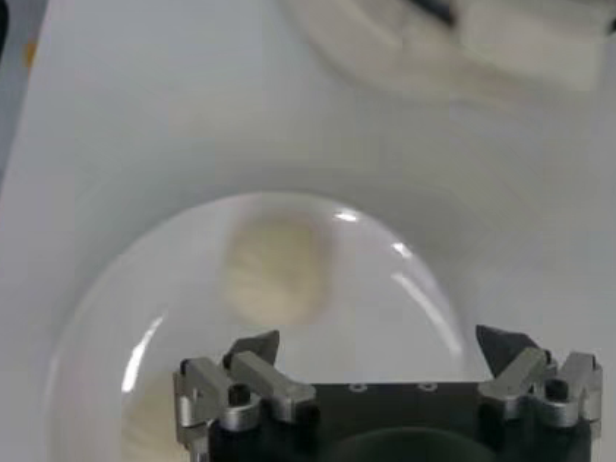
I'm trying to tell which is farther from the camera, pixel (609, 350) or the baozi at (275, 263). pixel (609, 350)
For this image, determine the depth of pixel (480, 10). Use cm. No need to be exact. 22 cm
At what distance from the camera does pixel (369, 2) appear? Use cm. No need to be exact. 29 cm
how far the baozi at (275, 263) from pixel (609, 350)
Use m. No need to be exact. 0.34 m
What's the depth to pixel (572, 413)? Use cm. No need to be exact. 14 cm
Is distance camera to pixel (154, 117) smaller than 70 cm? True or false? true
